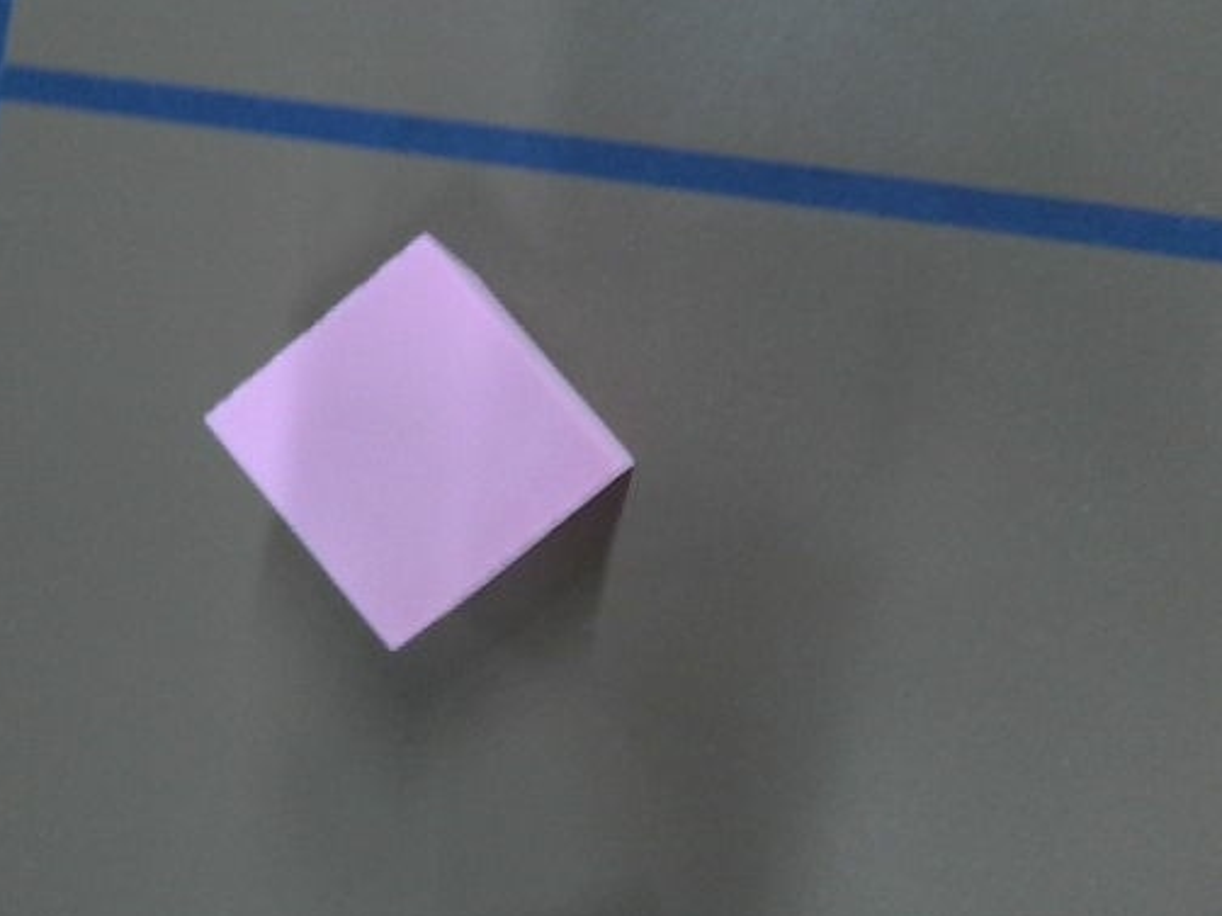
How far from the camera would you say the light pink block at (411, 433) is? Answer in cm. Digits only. 23.4
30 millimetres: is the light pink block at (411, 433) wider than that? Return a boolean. true
